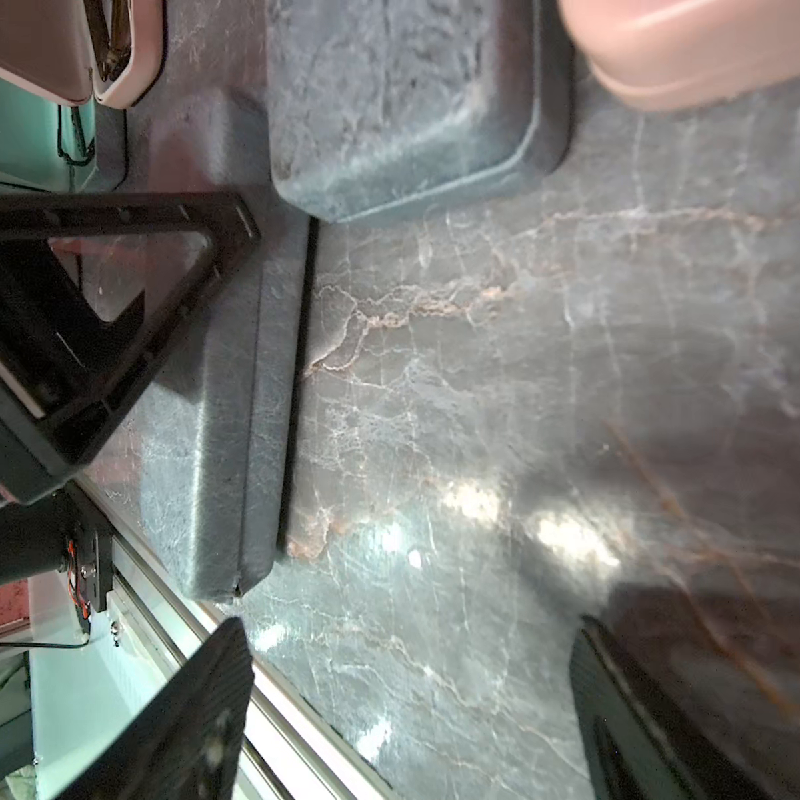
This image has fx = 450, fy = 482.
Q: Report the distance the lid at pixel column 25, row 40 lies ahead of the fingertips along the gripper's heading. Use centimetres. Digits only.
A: 22.5
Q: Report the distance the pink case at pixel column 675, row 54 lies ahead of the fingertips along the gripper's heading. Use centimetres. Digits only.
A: 1.6
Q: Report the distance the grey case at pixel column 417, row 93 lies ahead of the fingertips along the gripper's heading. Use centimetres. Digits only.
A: 3.6
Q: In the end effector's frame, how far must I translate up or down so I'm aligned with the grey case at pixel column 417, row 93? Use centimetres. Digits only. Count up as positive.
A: 9.7
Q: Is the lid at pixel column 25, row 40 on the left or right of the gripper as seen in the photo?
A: left
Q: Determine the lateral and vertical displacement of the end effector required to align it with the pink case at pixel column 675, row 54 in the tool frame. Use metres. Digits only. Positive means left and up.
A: [-0.038, 0.100]
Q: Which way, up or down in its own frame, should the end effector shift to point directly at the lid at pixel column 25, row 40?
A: up
